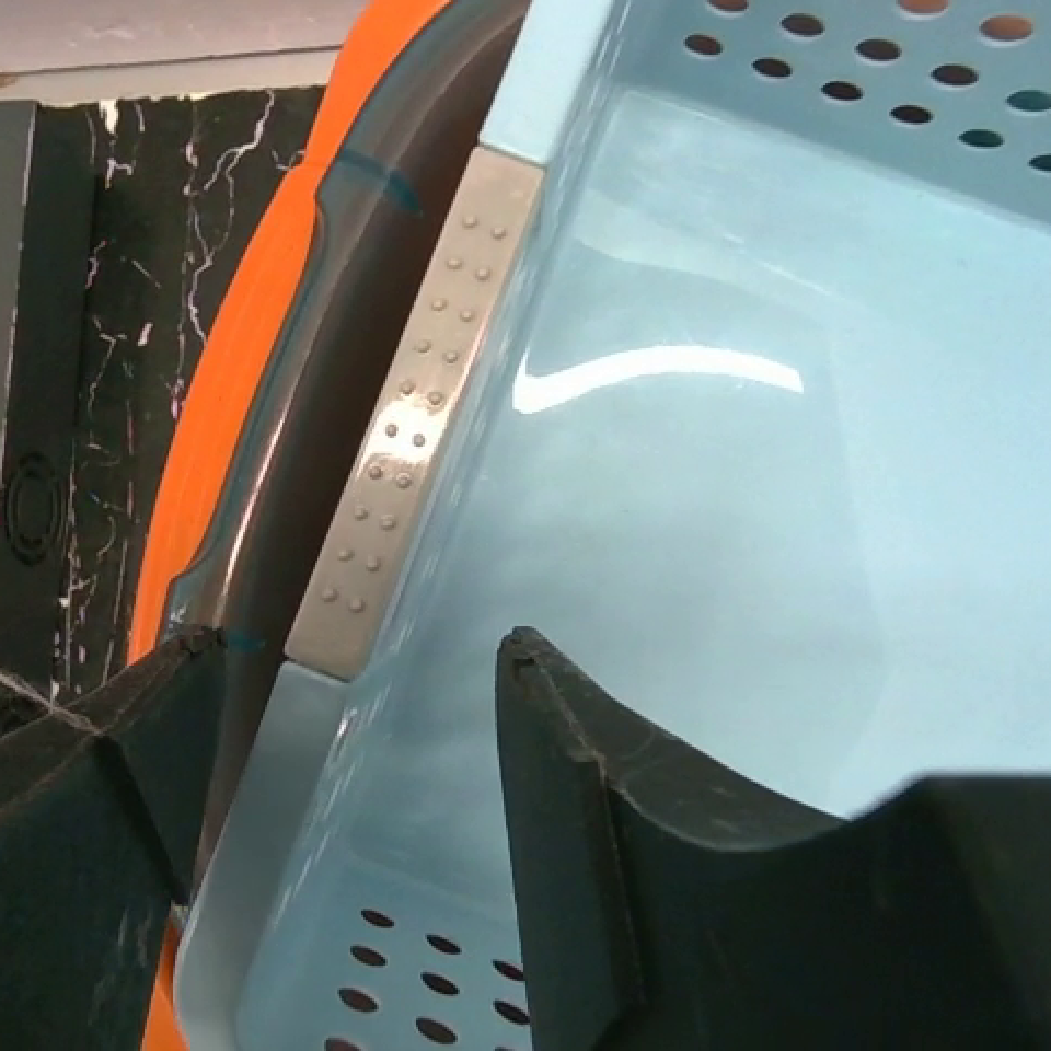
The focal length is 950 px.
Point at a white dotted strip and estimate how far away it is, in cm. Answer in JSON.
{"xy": [384, 493], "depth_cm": 14.1}
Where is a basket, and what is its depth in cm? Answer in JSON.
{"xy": [855, 403], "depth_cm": 23.1}
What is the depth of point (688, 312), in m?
0.23
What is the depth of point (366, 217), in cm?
16.4
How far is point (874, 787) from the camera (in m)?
0.23
